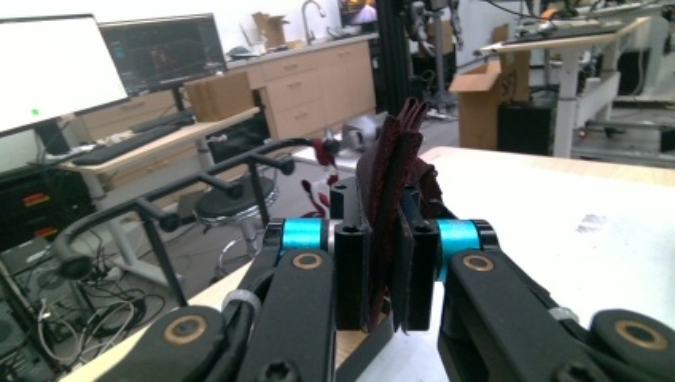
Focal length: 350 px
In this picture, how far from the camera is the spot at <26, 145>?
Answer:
approximately 2.235m
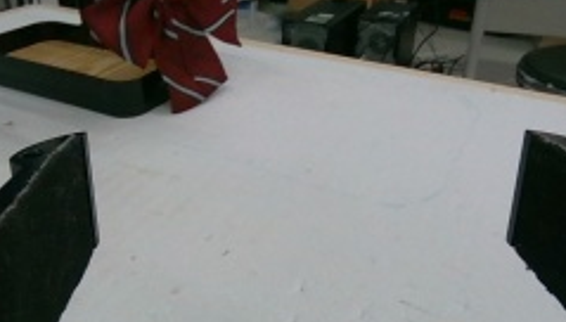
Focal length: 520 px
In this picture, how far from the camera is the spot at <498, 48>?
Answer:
approximately 2.490m
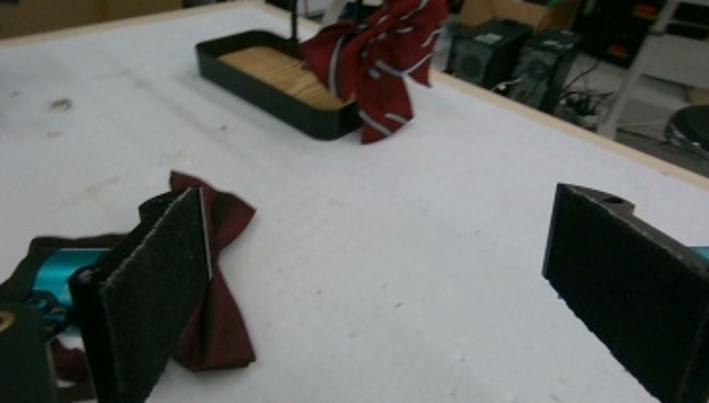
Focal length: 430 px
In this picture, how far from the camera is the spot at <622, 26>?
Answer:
approximately 2.331m
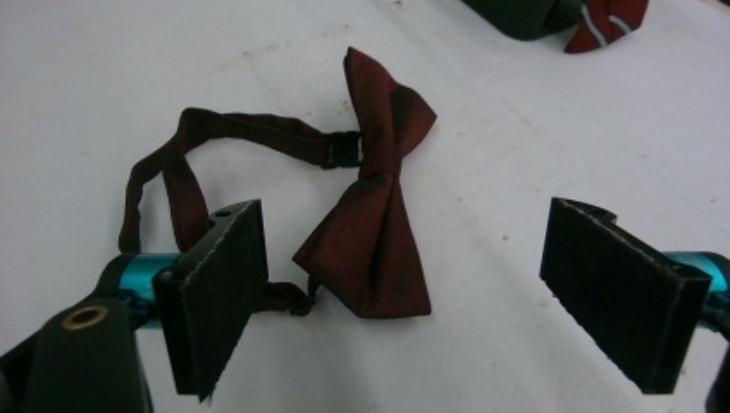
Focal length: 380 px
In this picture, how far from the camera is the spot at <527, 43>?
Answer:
approximately 0.255m
